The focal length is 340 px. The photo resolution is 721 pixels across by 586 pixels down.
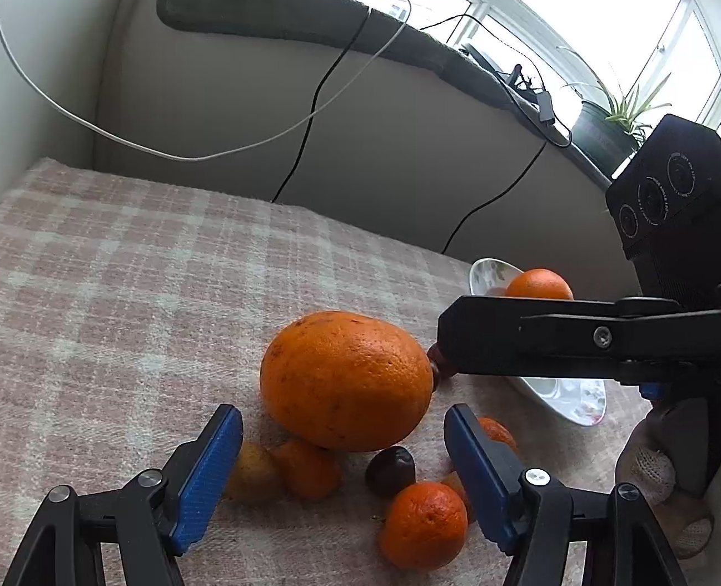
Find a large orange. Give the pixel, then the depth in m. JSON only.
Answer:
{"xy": [344, 378], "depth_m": 0.110}

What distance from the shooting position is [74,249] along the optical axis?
5.87 inches

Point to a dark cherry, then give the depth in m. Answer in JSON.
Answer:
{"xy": [391, 469], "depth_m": 0.134}

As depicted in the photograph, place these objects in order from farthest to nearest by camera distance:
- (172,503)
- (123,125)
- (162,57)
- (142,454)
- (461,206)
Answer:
(461,206), (123,125), (162,57), (142,454), (172,503)

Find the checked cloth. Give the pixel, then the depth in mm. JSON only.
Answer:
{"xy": [71, 311], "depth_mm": 126}

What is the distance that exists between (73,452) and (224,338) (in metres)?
0.095

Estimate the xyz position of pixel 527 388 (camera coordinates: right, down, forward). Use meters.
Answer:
(0.110, 0.060, 0.198)

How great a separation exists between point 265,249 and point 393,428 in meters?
0.154

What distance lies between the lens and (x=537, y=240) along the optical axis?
532 mm

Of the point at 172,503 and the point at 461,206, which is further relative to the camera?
the point at 461,206

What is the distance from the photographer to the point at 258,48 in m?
0.273

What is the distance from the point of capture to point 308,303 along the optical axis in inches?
8.17

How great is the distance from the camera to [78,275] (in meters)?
0.141

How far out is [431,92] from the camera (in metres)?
0.339

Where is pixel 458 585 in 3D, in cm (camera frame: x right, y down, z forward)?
(5.1, 14.0, 11.5)

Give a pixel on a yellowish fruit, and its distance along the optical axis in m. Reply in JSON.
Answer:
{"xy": [253, 473], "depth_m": 0.108}

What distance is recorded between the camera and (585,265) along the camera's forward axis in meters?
0.615

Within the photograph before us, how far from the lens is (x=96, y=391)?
0.364 feet

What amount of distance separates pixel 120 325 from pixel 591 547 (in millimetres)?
200

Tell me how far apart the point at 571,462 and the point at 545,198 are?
40.4 cm

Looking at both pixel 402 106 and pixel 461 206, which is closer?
pixel 402 106
